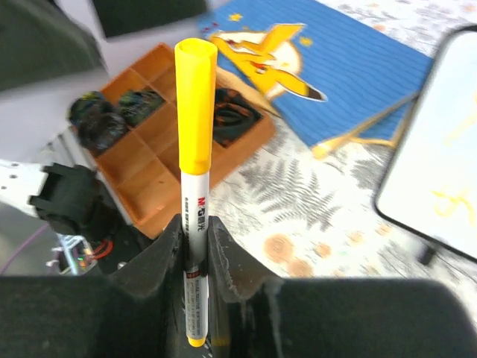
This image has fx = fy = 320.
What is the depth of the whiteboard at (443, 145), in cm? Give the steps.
Real size ~ 20.1 cm
Edge pixels: (443, 45), (443, 243)
Apparent size = 243 - 45 = 198 px
Depth = focal length * real size / apparent size = 320 * 20.1 / 198 = 32.5 cm
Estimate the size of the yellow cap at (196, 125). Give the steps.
Real size ~ 4.2 cm
Edge pixels: (196, 39), (196, 174)
Apparent size = 174 - 39 = 135 px
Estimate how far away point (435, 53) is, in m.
0.29
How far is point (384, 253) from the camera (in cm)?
38.3
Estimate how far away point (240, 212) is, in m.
0.47
